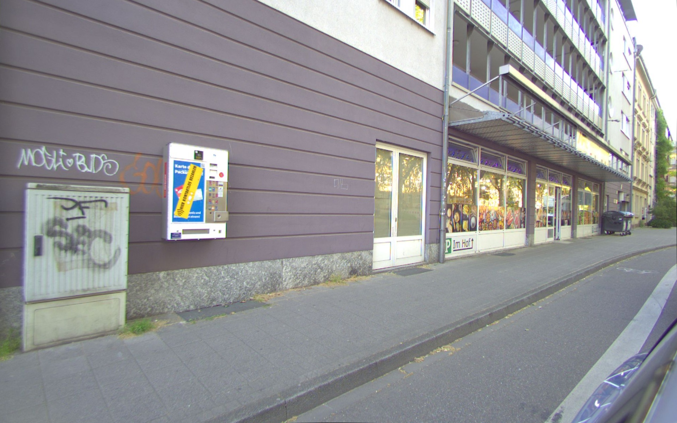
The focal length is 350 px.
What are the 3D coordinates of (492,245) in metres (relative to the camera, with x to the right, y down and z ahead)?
(4.72, 1.11, 10.45)

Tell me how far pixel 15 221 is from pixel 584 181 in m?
22.6

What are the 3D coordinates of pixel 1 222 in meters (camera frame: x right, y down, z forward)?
(-2.91, 0.13, 3.07)

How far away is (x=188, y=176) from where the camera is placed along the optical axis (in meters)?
3.90

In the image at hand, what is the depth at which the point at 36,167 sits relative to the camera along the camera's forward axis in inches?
126

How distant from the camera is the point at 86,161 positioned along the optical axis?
3478 mm

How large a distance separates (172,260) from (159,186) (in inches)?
32.6

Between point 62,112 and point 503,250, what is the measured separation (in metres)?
11.0

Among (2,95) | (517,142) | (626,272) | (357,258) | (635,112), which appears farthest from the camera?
(635,112)

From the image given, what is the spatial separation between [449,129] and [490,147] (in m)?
2.93

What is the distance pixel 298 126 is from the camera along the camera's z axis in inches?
209

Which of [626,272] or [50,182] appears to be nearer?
[50,182]

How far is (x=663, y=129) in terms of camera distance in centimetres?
4439

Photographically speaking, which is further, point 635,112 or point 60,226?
point 635,112

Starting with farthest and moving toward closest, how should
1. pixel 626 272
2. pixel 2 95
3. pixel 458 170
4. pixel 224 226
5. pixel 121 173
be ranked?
pixel 458 170
pixel 626 272
pixel 224 226
pixel 121 173
pixel 2 95

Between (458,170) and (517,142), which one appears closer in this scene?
(517,142)

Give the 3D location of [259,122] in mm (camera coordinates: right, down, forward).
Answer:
(-1029, -1134, 4847)

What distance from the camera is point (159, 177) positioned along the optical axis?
3967 mm

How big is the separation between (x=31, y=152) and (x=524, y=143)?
11396mm

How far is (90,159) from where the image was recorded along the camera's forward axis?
3.50m

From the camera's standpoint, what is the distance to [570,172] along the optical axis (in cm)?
1645

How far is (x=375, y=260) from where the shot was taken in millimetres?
6727

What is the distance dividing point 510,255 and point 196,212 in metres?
8.78
